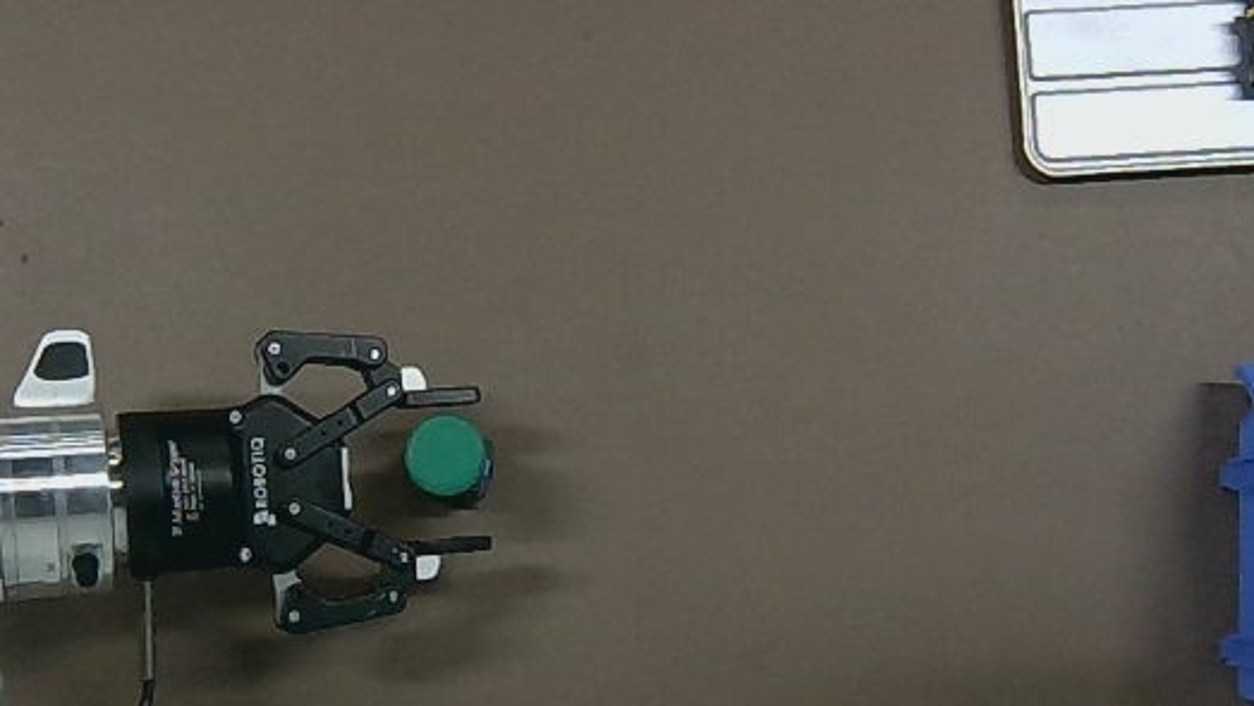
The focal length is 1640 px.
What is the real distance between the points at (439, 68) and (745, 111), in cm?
16.5
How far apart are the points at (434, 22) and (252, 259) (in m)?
0.160
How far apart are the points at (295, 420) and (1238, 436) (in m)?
0.479
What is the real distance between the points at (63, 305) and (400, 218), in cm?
18.1
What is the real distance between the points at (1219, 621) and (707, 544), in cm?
26.5
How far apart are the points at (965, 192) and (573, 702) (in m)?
0.338
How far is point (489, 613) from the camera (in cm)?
84.5
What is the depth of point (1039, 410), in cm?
85.3
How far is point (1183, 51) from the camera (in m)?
0.871
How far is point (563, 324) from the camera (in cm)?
86.1
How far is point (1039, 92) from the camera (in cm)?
87.3
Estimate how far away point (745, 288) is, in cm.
85.7
